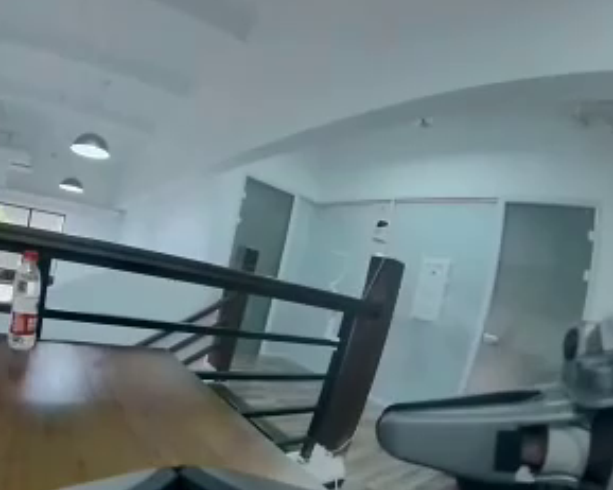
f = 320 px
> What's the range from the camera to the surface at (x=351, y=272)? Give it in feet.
14.6 feet
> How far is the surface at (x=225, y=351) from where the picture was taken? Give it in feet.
8.9 feet
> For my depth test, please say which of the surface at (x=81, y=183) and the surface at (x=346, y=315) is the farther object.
The surface at (x=81, y=183)
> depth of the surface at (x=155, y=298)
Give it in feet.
7.5 feet
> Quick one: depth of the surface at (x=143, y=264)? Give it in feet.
2.8 feet
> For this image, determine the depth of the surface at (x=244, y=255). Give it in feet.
9.3 feet
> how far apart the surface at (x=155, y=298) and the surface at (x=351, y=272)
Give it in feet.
9.1 feet
